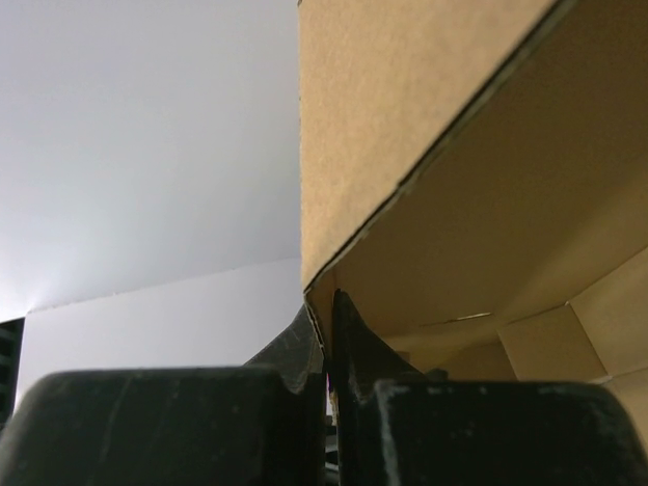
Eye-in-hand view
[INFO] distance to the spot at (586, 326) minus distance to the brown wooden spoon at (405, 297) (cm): Brown wooden spoon not visible.
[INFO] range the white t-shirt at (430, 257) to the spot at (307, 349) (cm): Not found.
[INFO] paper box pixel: (410, 100)
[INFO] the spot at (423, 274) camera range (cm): 21.0
